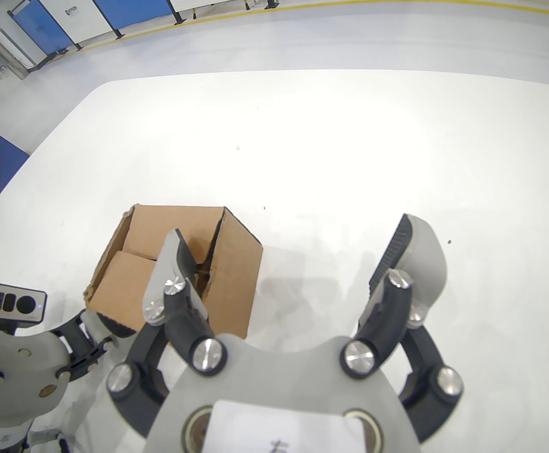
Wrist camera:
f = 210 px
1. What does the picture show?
A grey two-fingered robot gripper is over a white table with one finger at an open brown cardboard box, and part of another robot arm is at the left.
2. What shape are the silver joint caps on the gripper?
Round
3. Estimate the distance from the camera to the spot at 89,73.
2686 mm
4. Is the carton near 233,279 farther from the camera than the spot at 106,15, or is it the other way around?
The spot at 106,15
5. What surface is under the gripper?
A smooth white tabletop
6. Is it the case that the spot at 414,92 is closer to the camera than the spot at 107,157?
Yep
